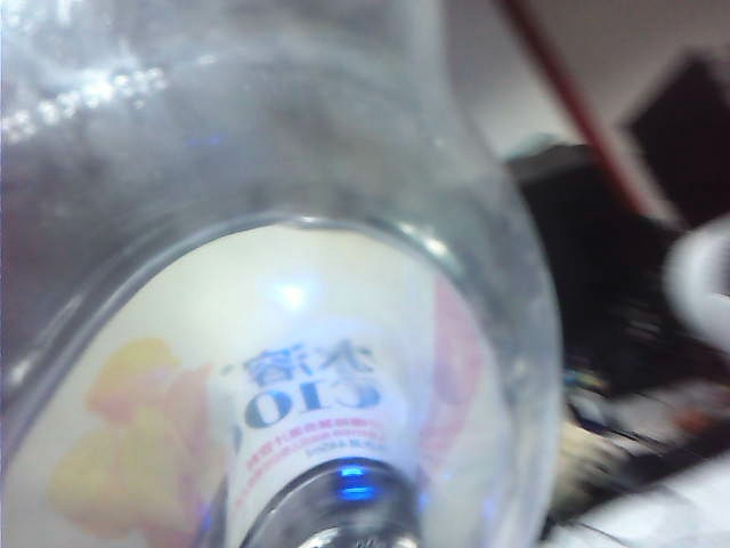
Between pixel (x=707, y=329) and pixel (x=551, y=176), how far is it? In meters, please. About 0.457 meters.
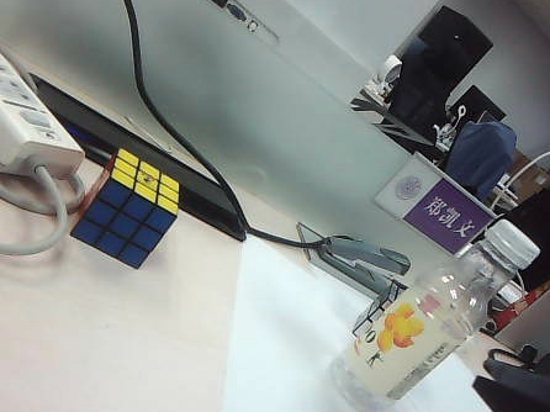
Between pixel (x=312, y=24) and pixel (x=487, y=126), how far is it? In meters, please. About 3.068 meters.
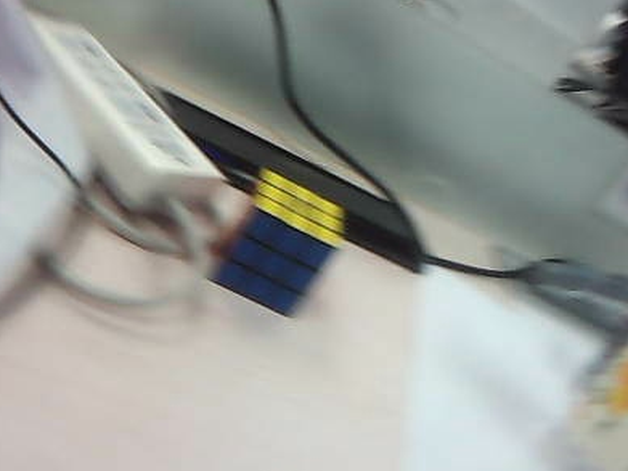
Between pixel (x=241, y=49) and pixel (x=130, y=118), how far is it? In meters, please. About 0.221 meters.
